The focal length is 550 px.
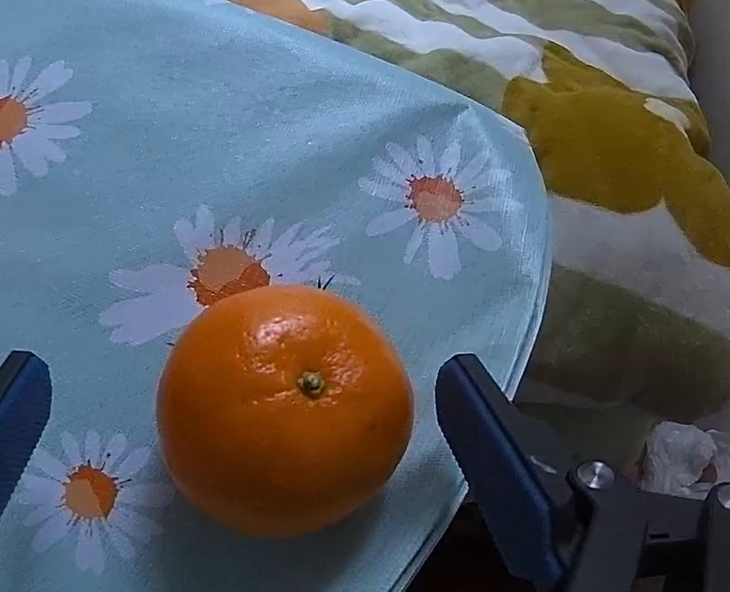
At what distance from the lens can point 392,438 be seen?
111 millimetres

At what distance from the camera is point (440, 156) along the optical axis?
0.620ft

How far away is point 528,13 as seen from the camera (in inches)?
20.52

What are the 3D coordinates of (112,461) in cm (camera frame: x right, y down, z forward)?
(-6.3, 4.6, 12.8)

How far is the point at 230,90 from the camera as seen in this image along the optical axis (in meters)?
0.17

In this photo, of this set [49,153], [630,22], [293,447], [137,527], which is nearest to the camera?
[293,447]

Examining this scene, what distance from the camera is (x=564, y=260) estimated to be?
0.32 m

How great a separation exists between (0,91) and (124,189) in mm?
66

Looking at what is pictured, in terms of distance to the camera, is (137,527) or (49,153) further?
(49,153)

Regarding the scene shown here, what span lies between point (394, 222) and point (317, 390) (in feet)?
0.27

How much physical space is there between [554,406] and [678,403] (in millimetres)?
95

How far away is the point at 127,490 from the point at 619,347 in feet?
0.97

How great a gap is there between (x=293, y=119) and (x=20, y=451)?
0.446 feet

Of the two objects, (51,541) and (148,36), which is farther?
(148,36)

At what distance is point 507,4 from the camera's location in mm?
521

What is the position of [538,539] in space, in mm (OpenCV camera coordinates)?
(28, 37, 75)

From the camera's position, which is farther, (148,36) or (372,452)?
(148,36)

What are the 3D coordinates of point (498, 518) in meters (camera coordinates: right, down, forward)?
(0.025, 0.039, 0.089)

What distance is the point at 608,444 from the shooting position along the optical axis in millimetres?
439

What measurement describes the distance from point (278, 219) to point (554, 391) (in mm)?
261

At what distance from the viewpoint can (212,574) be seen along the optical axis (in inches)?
4.93

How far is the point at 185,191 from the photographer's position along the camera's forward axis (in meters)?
0.16

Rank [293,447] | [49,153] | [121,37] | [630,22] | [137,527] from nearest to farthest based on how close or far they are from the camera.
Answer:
[293,447] → [137,527] → [49,153] → [121,37] → [630,22]
